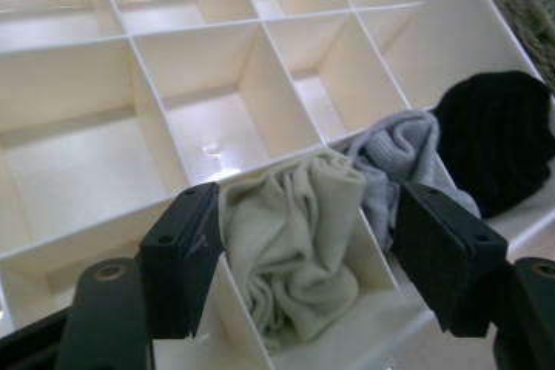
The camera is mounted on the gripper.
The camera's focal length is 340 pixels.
(1) Which one is more in the foreground, the crumpled cream cloth sock @ [296, 248] or the grey knitted sock @ [400, 154]?
Solution: crumpled cream cloth sock
(2) Width across the crumpled cream cloth sock @ [296, 248], please. Give it in millimetres. Just the number.
Solution: 45
